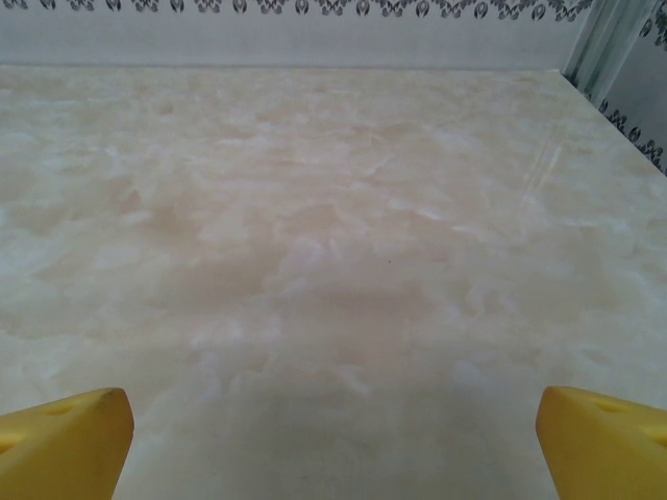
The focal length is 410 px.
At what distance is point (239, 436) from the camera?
0.158m

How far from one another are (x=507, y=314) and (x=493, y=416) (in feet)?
0.181

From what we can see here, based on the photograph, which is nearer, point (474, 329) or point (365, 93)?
point (474, 329)

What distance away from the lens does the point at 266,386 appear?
17.2 cm

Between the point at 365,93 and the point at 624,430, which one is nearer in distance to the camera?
the point at 624,430

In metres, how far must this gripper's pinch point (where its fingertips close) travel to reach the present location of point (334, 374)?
0.086

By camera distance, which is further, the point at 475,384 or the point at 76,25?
the point at 76,25

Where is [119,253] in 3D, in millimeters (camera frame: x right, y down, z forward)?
(-116, 0, 221)

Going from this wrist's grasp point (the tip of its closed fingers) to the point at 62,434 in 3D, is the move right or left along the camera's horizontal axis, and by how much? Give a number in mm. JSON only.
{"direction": "left", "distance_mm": 48}

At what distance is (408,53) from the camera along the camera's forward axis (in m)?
0.432

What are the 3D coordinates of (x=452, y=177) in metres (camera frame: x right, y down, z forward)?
(0.081, -0.052, 0.279)

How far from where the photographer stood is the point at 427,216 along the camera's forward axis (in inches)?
9.88

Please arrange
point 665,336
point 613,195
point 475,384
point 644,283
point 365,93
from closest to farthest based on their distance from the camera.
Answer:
1. point 475,384
2. point 665,336
3. point 644,283
4. point 613,195
5. point 365,93

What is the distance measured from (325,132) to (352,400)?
0.694 feet

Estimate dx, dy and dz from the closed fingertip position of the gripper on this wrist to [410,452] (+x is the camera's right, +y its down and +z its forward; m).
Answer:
(0.029, 0.041, 0.063)

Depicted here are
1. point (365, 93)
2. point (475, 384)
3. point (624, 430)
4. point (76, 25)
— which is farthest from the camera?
point (76, 25)

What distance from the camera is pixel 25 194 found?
25.2cm

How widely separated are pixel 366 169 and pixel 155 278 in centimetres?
15.3

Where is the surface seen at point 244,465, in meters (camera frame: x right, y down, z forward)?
(-0.033, 0.078, 0.151)

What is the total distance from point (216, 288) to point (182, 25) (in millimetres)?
324

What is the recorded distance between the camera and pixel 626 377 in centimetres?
18.1

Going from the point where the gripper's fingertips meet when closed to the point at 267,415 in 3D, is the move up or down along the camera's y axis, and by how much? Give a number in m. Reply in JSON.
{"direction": "down", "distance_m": 0.029}

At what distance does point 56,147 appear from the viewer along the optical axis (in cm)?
28.8

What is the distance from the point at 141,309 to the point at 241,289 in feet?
0.158

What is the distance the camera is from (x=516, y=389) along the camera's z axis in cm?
17.5

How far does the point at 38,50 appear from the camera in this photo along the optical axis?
1.341 ft

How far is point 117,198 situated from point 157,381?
5.25 inches
